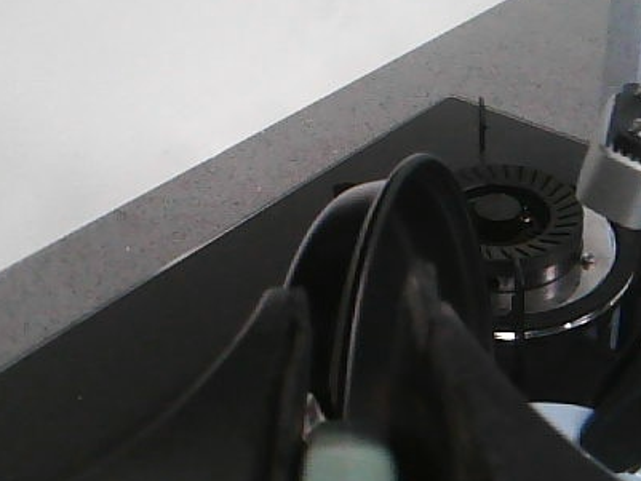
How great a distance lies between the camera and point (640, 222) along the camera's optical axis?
0.250 metres

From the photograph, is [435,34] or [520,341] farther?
[435,34]

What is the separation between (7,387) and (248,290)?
6.26 inches

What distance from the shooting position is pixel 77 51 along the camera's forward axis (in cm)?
56.5

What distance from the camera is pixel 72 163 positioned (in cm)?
60.6

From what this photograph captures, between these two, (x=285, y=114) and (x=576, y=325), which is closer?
(x=576, y=325)

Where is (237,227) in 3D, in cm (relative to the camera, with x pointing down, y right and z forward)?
(-1.0, -6.4, 61.2)

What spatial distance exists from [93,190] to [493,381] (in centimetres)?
57.4

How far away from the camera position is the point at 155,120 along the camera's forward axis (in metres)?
0.639

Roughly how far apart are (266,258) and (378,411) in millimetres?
449

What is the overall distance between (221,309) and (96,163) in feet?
0.559

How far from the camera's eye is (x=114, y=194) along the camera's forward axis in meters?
0.645

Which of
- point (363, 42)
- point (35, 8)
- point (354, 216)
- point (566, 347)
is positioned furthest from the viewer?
point (363, 42)

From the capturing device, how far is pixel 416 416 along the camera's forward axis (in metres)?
0.102

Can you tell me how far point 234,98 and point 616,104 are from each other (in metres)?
0.459

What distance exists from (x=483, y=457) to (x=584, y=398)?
0.382 m

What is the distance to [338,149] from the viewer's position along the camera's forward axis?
27.15 inches

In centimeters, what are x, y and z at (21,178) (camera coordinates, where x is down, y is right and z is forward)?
(-4.6, -21.6, 58.2)

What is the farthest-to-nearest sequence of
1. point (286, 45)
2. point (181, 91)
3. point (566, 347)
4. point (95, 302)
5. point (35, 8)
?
point (286, 45) > point (181, 91) > point (95, 302) > point (35, 8) > point (566, 347)

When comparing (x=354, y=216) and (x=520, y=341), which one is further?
(x=520, y=341)

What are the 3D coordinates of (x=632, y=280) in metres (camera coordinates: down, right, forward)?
(0.025, 0.196, 0.488)

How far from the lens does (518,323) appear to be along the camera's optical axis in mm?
462

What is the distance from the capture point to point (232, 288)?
0.556 metres
